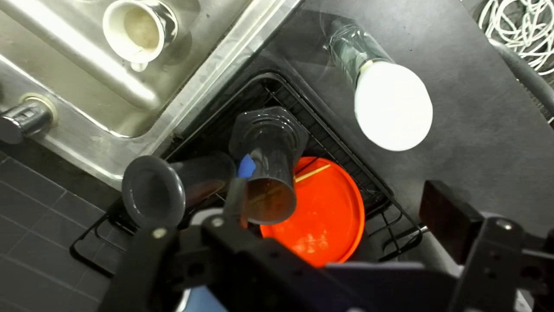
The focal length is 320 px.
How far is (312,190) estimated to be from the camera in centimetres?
43.6

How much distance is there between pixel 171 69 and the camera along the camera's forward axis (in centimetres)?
55.2

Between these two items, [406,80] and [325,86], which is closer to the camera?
[406,80]

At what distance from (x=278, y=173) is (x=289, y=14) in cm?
20.4

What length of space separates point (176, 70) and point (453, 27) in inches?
16.62

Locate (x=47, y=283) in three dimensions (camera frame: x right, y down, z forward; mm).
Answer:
(-318, 176, 441)

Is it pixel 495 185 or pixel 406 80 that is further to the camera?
pixel 495 185

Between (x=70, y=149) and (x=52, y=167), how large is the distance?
2.23 inches

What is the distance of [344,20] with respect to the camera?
387 millimetres

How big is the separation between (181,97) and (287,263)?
15.78 inches

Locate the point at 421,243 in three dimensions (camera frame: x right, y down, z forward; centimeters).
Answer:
(22.6, 13.7, 49.8)

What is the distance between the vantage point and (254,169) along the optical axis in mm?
313

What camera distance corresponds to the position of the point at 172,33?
0.498 metres

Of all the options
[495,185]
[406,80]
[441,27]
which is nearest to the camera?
[406,80]

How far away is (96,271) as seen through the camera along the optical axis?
1.598ft

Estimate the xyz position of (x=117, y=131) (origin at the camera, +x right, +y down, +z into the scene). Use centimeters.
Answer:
(-24.4, -3.8, 48.2)

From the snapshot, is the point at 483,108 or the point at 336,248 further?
the point at 483,108

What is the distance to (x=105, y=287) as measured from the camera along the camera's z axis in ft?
1.583

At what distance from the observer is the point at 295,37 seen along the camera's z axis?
401mm

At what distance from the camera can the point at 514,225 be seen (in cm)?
11.3

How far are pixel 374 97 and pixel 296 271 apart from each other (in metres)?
0.166

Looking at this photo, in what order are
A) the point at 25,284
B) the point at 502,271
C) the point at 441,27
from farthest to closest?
the point at 25,284
the point at 441,27
the point at 502,271

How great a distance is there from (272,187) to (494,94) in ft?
1.105
